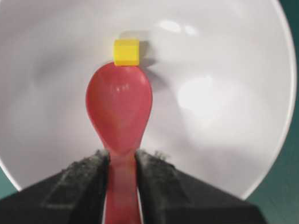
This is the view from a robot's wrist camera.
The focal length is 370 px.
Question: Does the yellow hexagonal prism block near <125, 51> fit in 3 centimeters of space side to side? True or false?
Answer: True

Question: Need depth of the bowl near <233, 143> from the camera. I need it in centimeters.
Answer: It's 20 centimeters away.

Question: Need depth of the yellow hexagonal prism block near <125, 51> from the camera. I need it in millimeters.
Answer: Approximately 198 millimeters.

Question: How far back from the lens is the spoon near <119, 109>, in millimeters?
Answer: Estimated at 186 millimeters.

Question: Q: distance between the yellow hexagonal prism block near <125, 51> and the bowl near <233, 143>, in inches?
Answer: Roughly 3 inches.

